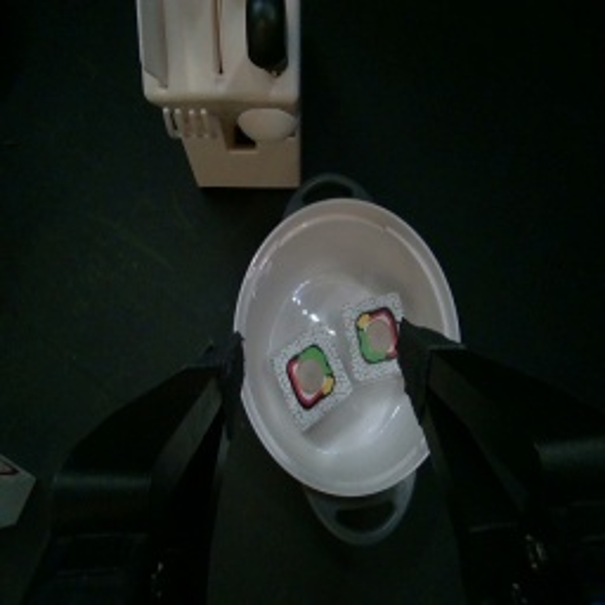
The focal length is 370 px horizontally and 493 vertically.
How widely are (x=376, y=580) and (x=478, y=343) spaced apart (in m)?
0.136

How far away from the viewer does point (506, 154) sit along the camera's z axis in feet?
0.965

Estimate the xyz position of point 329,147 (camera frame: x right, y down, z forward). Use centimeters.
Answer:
(2.0, -9.2, 29.8)

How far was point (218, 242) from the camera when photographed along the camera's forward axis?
0.280 m

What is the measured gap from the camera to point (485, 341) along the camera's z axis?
260mm

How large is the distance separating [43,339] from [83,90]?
16.5 cm

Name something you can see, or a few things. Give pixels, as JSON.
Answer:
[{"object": "white bowl", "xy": [296, 272]}]

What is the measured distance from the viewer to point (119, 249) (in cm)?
28.1

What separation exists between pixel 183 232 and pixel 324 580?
0.675 ft

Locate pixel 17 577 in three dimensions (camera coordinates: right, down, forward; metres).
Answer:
(-0.178, 0.129, 0.229)

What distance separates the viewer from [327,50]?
0.322 m

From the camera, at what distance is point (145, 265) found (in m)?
0.277

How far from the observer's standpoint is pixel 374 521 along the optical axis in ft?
0.759

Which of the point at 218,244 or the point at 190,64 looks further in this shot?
the point at 218,244

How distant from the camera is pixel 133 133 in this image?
0.305 metres

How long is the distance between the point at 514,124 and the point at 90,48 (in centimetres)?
36.8
